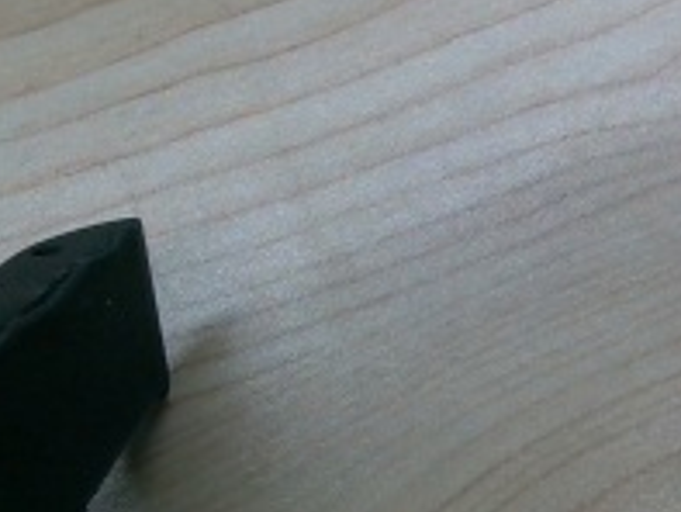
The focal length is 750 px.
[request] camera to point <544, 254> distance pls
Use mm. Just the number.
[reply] 105
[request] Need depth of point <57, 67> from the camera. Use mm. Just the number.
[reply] 129
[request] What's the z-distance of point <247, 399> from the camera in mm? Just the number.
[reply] 104
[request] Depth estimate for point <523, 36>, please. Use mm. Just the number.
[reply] 119
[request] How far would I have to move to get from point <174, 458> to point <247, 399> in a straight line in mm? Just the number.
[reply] 12
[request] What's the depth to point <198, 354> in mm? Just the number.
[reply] 108
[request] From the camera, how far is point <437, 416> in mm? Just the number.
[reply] 99
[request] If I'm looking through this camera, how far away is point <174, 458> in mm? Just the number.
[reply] 103
